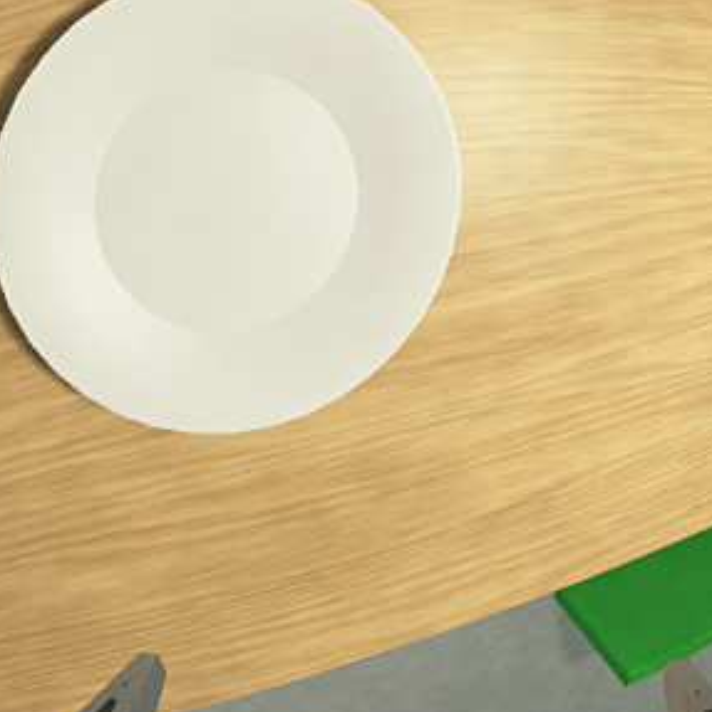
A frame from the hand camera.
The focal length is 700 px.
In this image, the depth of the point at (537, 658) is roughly 1963 mm.
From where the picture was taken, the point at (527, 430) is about 454 mm away.
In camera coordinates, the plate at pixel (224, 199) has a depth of 340 mm.
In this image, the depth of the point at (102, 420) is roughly 369 mm.
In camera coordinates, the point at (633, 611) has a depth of 1682 mm.
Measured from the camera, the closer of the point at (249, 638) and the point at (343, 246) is the point at (343, 246).
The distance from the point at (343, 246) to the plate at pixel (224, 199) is 68 mm.
